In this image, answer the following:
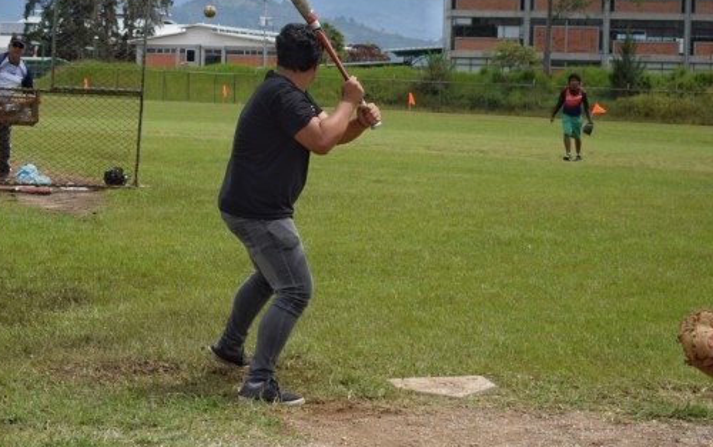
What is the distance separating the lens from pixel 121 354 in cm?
913

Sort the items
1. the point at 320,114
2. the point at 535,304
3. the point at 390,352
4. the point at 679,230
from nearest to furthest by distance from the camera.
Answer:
the point at 320,114 → the point at 390,352 → the point at 535,304 → the point at 679,230

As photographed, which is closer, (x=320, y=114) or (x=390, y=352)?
(x=320, y=114)

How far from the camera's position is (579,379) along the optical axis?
8903mm

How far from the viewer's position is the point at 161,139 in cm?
3147

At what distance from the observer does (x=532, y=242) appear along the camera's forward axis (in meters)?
15.5

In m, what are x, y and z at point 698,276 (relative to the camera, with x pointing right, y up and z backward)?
(3.45, -0.53, -13.32)

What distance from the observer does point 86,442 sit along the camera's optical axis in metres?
6.58

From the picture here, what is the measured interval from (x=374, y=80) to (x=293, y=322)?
202ft

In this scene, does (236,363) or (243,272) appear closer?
(236,363)

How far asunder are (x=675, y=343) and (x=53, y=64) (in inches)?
418

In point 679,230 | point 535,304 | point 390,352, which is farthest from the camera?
point 679,230

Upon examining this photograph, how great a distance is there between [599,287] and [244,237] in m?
5.53

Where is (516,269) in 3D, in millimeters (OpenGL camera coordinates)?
(1642, -467, -13537)

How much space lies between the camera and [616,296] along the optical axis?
12.1m

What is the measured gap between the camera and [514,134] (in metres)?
44.0

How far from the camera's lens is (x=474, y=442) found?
23.8 feet

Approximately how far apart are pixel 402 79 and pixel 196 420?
62.8 m

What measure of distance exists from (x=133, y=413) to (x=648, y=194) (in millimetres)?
15703

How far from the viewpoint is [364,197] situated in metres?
19.7

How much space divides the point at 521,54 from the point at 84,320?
6881cm

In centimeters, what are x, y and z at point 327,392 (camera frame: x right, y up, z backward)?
(-18, -106, -832)

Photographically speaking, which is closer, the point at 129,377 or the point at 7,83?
the point at 129,377
